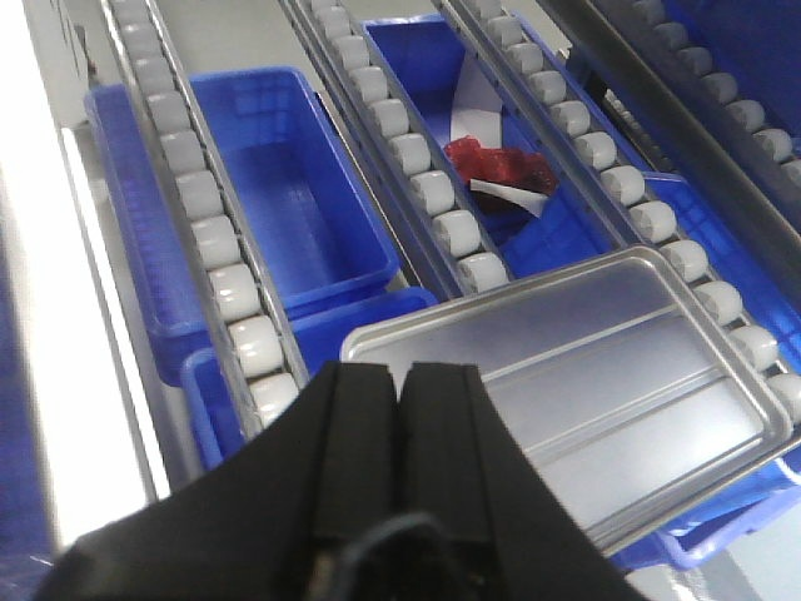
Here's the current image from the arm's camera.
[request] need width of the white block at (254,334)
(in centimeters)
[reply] 2.3 cm
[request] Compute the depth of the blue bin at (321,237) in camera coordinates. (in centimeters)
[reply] 94.1 cm
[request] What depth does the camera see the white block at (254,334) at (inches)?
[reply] 13.0 in
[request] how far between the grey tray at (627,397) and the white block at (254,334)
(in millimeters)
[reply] 203 mm
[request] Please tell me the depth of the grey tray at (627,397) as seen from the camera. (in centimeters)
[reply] 33.2 cm
